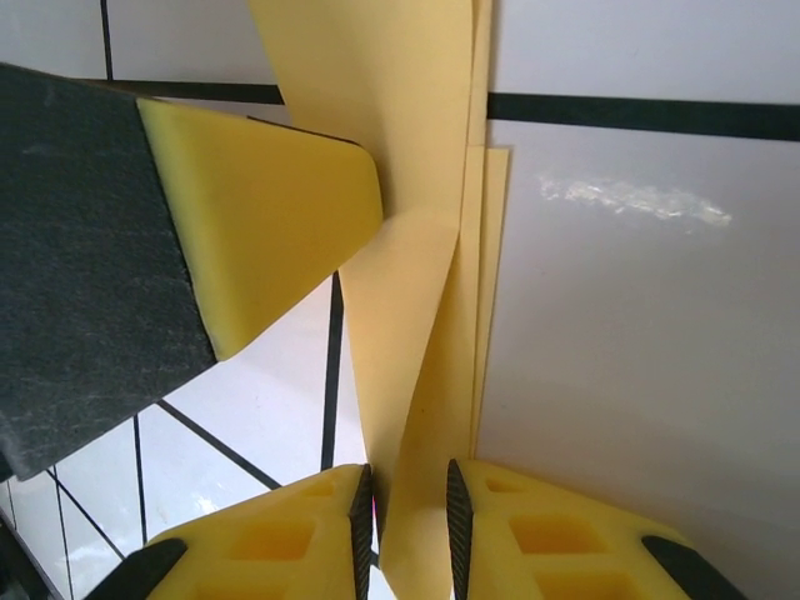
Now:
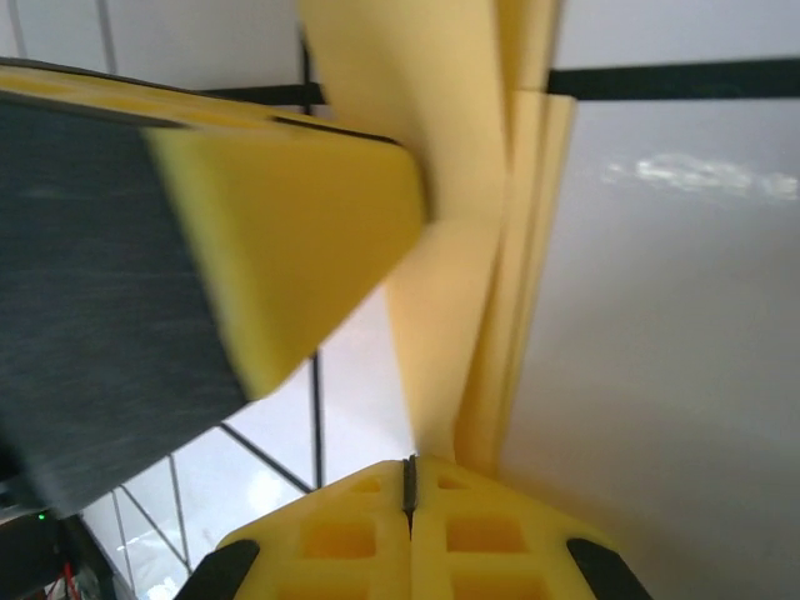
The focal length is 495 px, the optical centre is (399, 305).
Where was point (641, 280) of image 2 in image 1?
[721, 316]
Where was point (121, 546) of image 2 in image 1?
[63, 558]
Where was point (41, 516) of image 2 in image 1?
out of view
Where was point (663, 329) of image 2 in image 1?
[740, 365]
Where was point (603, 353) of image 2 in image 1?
[670, 385]
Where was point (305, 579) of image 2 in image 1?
on the gripper
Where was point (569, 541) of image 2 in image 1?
on the gripper
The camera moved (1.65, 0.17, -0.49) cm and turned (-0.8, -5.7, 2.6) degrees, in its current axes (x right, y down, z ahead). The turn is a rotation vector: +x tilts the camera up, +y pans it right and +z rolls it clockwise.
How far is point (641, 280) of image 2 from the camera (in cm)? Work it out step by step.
In image 1: (721, 316)
Lens distortion: small
Without the rotation = (721, 316) rotated by (0.8, 5.7, -2.6) degrees = (796, 293)
Shift in x = 796 - 641 = 155 px
Pixels from centre = 796 - 399 = 397 px
Depth = (focal length × move right - pixels from centre × move ahead) / shift = (495 × 1.65 - 397 × (-0.49)) / 155 = (816.75 - (-194.53)) / 155 = 1011.28 / 155 = 6.5 cm
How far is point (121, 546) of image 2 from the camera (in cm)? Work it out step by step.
In image 1: (63, 558)
Lens distortion: small
Without the rotation = (63, 558) rotated by (0.8, 5.7, -2.6) degrees = (143, 548)
Shift in x = 143 - 121 = 22 px
Pixels from centre = 143 - 399 = -256 px
Depth = (focal length × move right - pixels from centre × move ahead) / shift = (495 × 1.65 - (-256) × (-0.49)) / 22 = (816.75 - 125.44) / 22 = 691.31 / 22 = 31.4 cm
